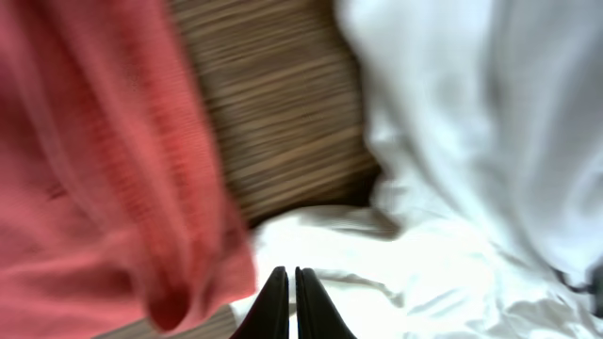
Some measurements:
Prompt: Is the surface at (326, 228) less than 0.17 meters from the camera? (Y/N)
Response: Y

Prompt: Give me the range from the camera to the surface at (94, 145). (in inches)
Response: The camera is 3.3 inches from the surface at (94, 145).

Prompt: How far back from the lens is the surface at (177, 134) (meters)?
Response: Looks like 0.087 meters.

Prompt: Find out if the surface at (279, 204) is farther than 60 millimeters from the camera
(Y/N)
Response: Y

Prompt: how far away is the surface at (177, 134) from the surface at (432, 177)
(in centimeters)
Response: Best guess: 8.9 centimeters.

